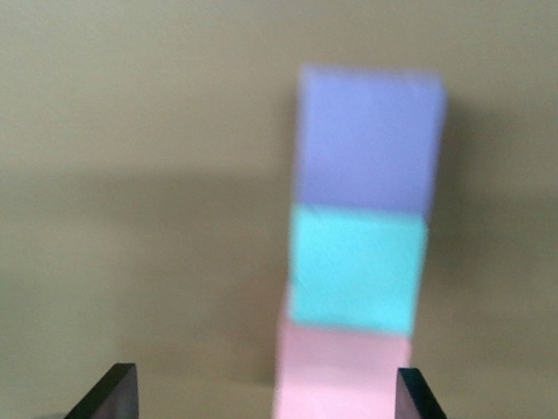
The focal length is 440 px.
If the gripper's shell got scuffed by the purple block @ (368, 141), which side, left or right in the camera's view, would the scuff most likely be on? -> right
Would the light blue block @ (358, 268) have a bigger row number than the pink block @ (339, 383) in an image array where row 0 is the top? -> no
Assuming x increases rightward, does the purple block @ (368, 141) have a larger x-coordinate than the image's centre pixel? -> yes
